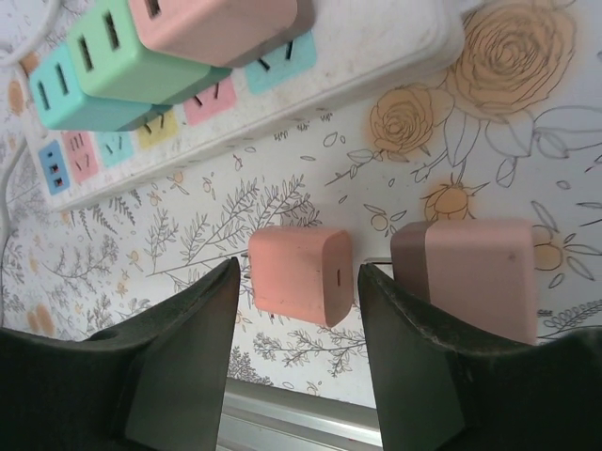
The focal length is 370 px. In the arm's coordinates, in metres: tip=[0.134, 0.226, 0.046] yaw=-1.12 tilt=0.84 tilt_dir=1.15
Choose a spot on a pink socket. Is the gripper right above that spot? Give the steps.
Pink socket: pixel (302, 267)
Going straight down, the gripper lands at: (312, 264)
Gap right in the picture ≈ -0.004 m
Gap up in the picture ≈ -0.002 m
Picture right, in the arm's axes = (cos(yaw), sin(yaw)) = (cos(-1.12), sin(-1.12)) = (0.436, -0.900)
Picture up, in the arm's axes = (-sin(yaw), cos(yaw)) = (0.900, 0.436)
Move = gap right · picture right + gap up · picture up = -0.004 · (0.436, -0.900) + (-0.002) · (0.900, 0.436) = (-0.004, 0.003) m
New position = tip + move = (0.134, 0.226) + (-0.004, 0.003) = (0.130, 0.229) m
Distance to move = √((-0.004)² + 0.003²) = 0.005 m
Lined up (within 0.02 m)? 0.005 < 0.02, so yes
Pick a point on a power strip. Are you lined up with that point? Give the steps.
Power strip: pixel (364, 47)
Going straight down, the gripper lands at: (312, 264)
Gap right in the picture ≈ 0.022 m
Gap up in the picture ≈ 0.082 m
Picture right, in the arm's axes = (cos(yaw), sin(yaw)) = (cos(-1.12), sin(-1.12)) = (0.436, -0.900)
Picture up, in the arm's axes = (-sin(yaw), cos(yaw)) = (0.900, 0.436)
Move = gap right · picture right + gap up · picture up = 0.022 · (0.436, -0.900) + 0.082 · (0.900, 0.436) = (0.083, 0.016) m
New position = tip + move = (0.134, 0.226) + (0.083, 0.016) = (0.217, 0.242) m
Distance to move = √(0.083² + 0.016²) = 0.085 m
Lined up (within 0.02 m)? 0.085 ≥ 0.02, so no
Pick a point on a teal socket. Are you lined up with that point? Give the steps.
Teal socket: pixel (66, 108)
Going straight down, the gripper lands at: (312, 264)
Gap right in the picture ≈ -0.088 m
Gap up in the picture ≈ 0.064 m
Picture right, in the arm's axes = (cos(yaw), sin(yaw)) = (cos(-1.12), sin(-1.12)) = (0.436, -0.900)
Picture up, in the arm's axes = (-sin(yaw), cos(yaw)) = (0.900, 0.436)
Move = gap right · picture right + gap up · picture up = -0.088 · (0.436, -0.900) + 0.064 · (0.900, 0.436) = (0.019, 0.107) m
New position = tip + move = (0.134, 0.226) + (0.019, 0.107) = (0.153, 0.333) m
Distance to move = √(0.019² + 0.107²) = 0.109 m
Lined up (within 0.02 m)? 0.109 ≥ 0.02, so no
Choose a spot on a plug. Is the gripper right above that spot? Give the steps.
Plug: pixel (227, 33)
Going straight down, the gripper lands at: (312, 264)
Gap right in the picture ≈ -0.009 m
Gap up in the picture ≈ 0.084 m
Picture right, in the arm's axes = (cos(yaw), sin(yaw)) = (cos(-1.12), sin(-1.12)) = (0.436, -0.900)
Picture up, in the arm's axes = (-sin(yaw), cos(yaw)) = (0.900, 0.436)
Move = gap right · picture right + gap up · picture up = -0.009 · (0.436, -0.900) + 0.084 · (0.900, 0.436) = (0.072, 0.045) m
New position = tip + move = (0.134, 0.226) + (0.072, 0.045) = (0.206, 0.271) m
Distance to move = √(0.072² + 0.045²) = 0.085 m
Lined up (within 0.02 m)? 0.085 ≥ 0.02, so no
